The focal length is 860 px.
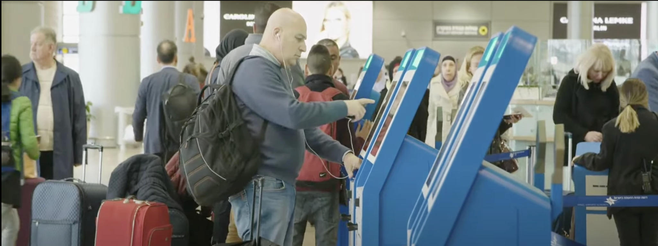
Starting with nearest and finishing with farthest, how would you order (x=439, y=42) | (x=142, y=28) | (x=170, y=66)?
1. (x=170, y=66)
2. (x=142, y=28)
3. (x=439, y=42)

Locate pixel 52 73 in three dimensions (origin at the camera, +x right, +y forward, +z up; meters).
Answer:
(-1.66, 5.13, 0.30)

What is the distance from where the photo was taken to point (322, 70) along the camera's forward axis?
4.28m

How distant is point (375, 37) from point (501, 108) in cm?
2061

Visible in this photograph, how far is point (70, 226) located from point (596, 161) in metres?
2.55

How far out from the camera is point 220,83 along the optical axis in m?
3.13

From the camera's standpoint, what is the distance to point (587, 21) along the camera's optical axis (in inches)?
771

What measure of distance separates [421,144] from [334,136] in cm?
114

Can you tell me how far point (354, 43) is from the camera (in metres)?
22.5

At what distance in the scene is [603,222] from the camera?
14.8 ft

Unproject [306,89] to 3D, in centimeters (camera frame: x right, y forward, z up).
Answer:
(-11, 420, 16)

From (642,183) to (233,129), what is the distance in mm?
2176

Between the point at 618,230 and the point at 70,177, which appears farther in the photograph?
the point at 70,177

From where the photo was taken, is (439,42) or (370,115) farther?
(439,42)

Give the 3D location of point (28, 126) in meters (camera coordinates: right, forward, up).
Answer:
(-1.44, 4.12, -0.01)

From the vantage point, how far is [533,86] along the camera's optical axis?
29.0ft

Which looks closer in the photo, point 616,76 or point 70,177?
point 70,177

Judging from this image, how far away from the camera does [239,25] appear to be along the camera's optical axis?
22672 mm

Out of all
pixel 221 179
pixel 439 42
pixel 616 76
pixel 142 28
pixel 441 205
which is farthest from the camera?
pixel 439 42

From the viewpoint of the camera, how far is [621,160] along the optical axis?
13.3 ft

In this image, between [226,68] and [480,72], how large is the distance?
1.06 meters

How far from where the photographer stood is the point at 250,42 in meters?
4.12

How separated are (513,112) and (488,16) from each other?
1755 cm
